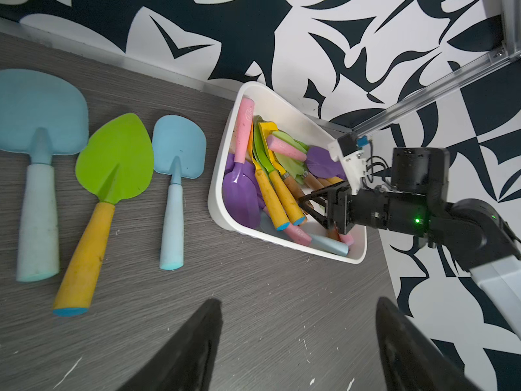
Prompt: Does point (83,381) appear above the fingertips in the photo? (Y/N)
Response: N.

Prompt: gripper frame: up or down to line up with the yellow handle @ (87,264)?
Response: Down.

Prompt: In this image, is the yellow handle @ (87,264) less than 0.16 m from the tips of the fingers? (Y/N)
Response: N.

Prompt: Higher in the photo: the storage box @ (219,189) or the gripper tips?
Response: The storage box @ (219,189).

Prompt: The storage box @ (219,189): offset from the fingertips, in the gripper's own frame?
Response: Left by 0.094 m, then down by 0.038 m, then forward by 0.184 m.

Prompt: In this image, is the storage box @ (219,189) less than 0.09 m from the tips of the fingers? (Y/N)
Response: N.

